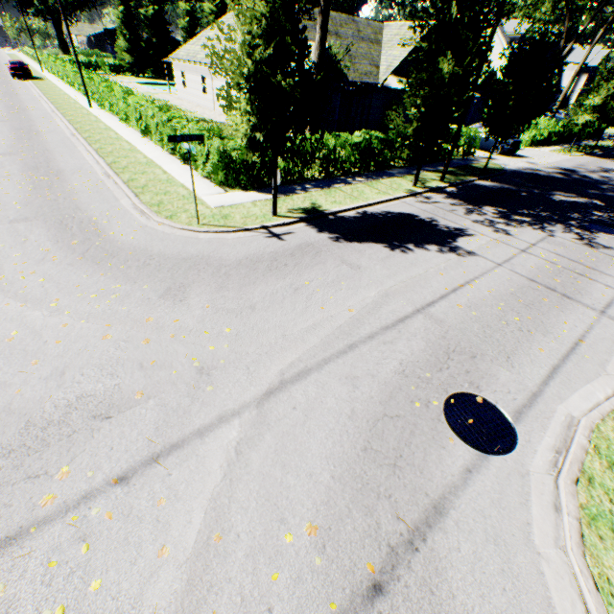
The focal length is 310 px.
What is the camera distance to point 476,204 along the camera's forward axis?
13859mm

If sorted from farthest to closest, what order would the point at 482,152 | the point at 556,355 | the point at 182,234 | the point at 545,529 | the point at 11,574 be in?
the point at 482,152 → the point at 182,234 → the point at 556,355 → the point at 545,529 → the point at 11,574

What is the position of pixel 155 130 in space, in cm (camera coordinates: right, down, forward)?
(-780, -909, 1584)

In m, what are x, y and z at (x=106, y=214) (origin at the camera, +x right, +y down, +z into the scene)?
(-6.42, -2.96, 9.81)

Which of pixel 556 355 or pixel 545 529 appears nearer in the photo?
pixel 545 529

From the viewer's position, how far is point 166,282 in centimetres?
721

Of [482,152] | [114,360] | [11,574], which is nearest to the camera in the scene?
[11,574]

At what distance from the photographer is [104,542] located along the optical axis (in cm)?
339

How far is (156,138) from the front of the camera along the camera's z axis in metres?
16.5

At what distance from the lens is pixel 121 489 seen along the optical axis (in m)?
3.80

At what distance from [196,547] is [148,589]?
0.52 m

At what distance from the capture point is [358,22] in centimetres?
2684

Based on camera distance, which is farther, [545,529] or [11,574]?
[545,529]

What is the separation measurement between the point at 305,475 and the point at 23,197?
41.8 ft

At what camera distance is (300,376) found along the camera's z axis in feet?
17.7

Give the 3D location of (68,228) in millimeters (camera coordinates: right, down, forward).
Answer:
(-6868, -2252, 8844)

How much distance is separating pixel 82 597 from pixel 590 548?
18.6 feet

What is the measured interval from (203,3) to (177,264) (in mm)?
72664

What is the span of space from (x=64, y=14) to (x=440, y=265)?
2940 centimetres

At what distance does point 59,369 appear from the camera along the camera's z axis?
509 cm

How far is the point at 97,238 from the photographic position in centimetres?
852

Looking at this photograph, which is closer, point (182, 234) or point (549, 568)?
point (549, 568)

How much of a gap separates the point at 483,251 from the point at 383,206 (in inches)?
171
